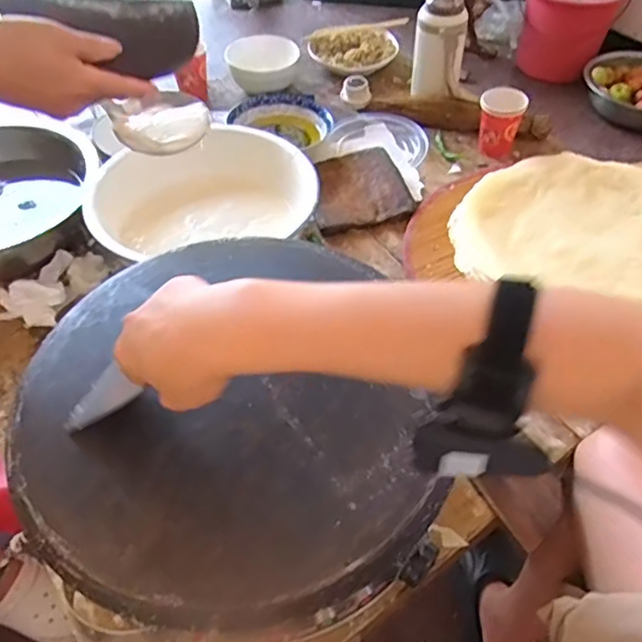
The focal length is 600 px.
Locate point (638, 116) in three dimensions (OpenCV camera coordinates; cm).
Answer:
(97.1, -62.4, 182.0)

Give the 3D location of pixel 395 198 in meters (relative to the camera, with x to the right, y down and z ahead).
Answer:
(0.111, -0.181, 0.882)

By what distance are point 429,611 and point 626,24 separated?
206.1 centimetres

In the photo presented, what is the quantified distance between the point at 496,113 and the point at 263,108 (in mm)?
385

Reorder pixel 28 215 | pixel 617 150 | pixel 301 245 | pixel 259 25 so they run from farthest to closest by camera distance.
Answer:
pixel 259 25
pixel 617 150
pixel 28 215
pixel 301 245

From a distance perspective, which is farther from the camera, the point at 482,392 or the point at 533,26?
the point at 533,26

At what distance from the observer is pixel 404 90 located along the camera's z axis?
3.688ft

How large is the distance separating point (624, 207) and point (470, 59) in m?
1.597

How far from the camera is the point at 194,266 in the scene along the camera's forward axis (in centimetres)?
59.5

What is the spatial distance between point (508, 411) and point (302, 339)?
0.107 meters

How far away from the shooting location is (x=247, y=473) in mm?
450

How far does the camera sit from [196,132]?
0.689 metres

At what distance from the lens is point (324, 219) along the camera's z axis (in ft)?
2.865

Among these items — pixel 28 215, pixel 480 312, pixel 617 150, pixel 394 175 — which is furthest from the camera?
pixel 617 150

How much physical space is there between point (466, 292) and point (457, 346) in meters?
0.030

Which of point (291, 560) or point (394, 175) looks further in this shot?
point (394, 175)

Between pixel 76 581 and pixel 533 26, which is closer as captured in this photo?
pixel 76 581

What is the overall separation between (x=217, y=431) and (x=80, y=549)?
0.414ft

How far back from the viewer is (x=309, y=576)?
0.405 m

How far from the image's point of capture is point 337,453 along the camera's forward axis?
0.460m

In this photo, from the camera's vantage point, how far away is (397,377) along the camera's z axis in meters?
0.297

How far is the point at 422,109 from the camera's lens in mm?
1024

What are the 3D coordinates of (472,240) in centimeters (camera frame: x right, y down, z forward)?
(20.4, -10.9, 80.1)
